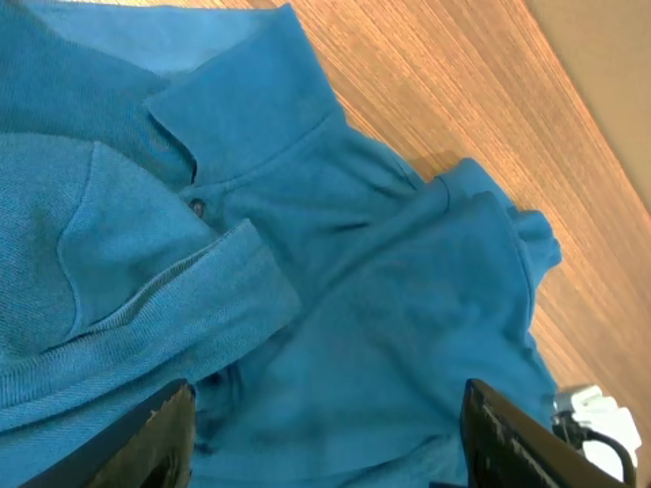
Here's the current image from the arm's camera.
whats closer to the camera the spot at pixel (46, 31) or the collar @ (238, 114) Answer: The spot at pixel (46, 31).
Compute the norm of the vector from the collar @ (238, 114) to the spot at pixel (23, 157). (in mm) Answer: 122 mm.
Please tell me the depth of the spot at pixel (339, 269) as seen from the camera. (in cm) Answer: 30.5 cm.
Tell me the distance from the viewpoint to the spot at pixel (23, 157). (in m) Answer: 0.192 m.
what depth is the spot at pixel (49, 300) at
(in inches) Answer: 7.5 in.
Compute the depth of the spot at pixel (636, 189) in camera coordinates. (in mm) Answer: 541 mm.
